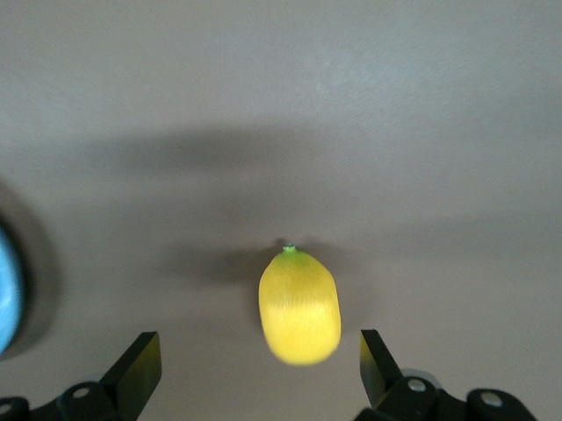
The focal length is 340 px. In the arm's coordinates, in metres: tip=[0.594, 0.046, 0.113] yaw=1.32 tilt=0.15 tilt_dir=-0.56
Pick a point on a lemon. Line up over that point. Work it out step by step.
Lemon: at (299, 305)
Where the gripper would land: (273, 259)
Gap right in the picture ~ 0.019 m
Gap up in the picture ~ -0.021 m
Picture right, in the arm's axes = (cos(yaw), sin(yaw)) = (cos(1.32), sin(1.32)) = (0.248, 0.969)
Picture up, in the arm's axes = (-sin(yaw), cos(yaw)) = (-0.969, 0.248)
Move = gap right * picture right + gap up * picture up = 0.019 * (0.248, 0.969) + (-0.021) * (-0.969, 0.248) = (0.025, 0.013) m
New position = tip + move = (0.594, 0.046) + (0.025, 0.013) = (0.619, 0.059) m
Distance to move = sqrt(0.025**2 + 0.013**2) = 0.028 m
Lined up already (within 0.02 m)? 0.028 >= 0.02, so no
